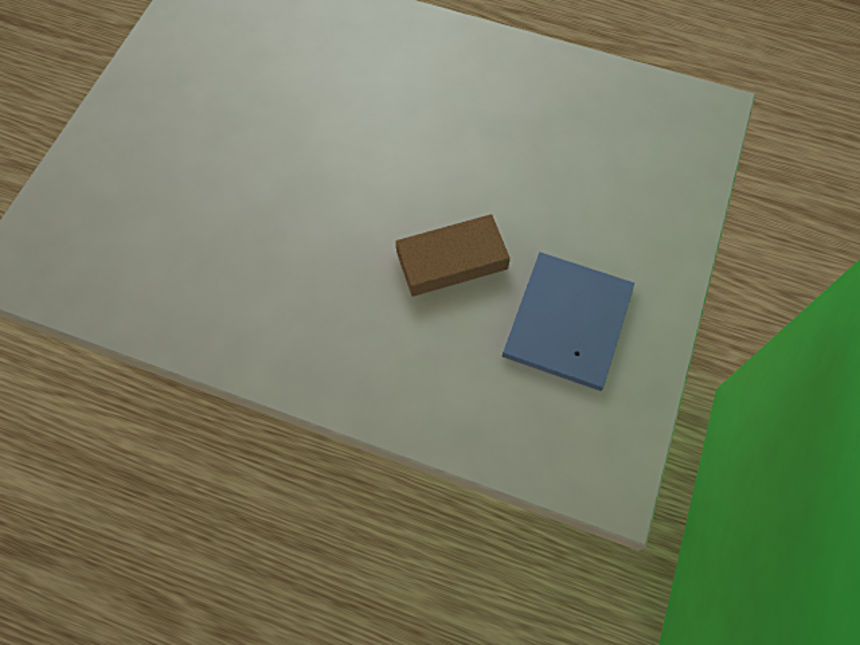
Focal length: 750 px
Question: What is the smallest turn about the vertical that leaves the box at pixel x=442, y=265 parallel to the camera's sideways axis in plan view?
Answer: Approx. 18°

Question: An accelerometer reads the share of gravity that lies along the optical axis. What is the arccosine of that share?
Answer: Approx. 24°

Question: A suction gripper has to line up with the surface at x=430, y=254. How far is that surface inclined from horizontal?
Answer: Approx. 0°

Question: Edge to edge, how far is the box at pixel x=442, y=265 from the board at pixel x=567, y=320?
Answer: Approx. 25 mm

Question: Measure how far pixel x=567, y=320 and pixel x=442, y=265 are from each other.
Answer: Approx. 136 mm

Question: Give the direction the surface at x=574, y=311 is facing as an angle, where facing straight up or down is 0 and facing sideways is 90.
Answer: Approx. 0°

